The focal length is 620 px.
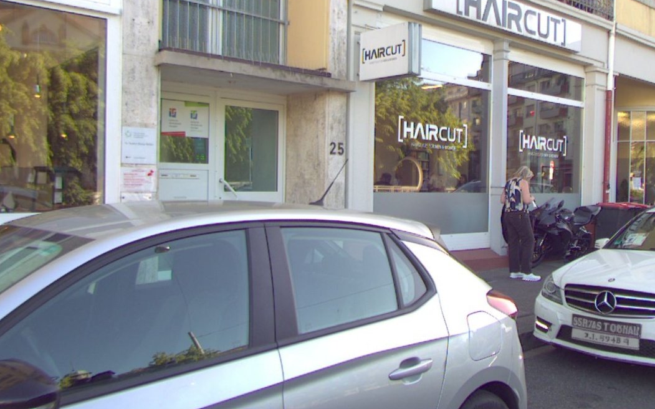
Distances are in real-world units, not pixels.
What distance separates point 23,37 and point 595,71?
10038 mm

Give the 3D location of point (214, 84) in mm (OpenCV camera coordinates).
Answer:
(-1387, -1428, 7679)

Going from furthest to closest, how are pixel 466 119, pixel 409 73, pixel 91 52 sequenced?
pixel 466 119
pixel 409 73
pixel 91 52

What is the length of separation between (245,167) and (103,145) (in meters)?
3.28

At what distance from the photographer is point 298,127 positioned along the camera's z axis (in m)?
8.16

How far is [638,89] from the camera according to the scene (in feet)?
48.8

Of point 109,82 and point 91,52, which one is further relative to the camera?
point 91,52

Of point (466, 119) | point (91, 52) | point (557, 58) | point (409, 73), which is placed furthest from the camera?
point (557, 58)

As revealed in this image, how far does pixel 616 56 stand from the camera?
11841 mm

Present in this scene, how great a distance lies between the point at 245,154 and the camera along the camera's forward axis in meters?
9.28

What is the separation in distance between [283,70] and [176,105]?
139 centimetres

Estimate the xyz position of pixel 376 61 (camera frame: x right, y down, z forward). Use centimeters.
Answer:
(62, -173, 770)

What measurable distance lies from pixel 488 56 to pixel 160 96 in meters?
5.57

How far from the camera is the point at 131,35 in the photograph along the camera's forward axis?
616cm

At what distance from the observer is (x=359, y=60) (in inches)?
315

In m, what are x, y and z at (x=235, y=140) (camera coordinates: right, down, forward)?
(-1.39, -0.94, 9.49)

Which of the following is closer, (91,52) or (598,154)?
(91,52)

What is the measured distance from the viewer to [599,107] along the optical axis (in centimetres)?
1175

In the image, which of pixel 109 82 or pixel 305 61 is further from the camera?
pixel 305 61

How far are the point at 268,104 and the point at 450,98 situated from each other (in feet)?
29.4

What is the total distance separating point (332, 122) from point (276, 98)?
3.25ft

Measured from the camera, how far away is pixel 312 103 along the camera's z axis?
7.92 m

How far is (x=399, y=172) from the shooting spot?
56.5 feet
